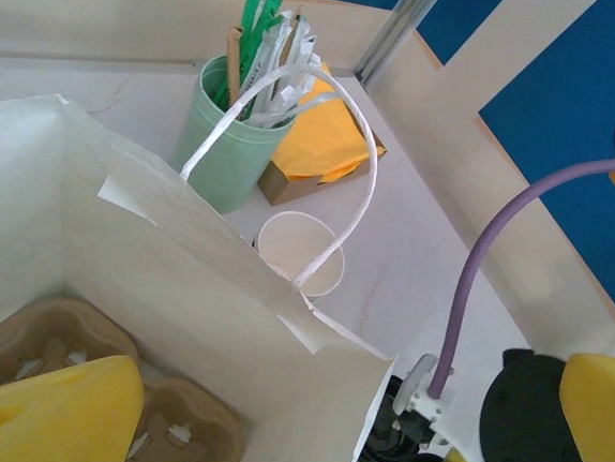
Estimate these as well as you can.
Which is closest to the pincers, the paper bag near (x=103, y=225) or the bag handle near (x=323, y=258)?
The bag handle.
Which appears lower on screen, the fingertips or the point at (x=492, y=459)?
The point at (x=492, y=459).
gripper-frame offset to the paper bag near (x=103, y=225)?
15.4 cm to the left, 4.6 cm down, 16.6 cm forward.
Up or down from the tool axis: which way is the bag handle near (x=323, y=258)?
Down.
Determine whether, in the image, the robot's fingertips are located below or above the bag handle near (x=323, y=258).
Below.
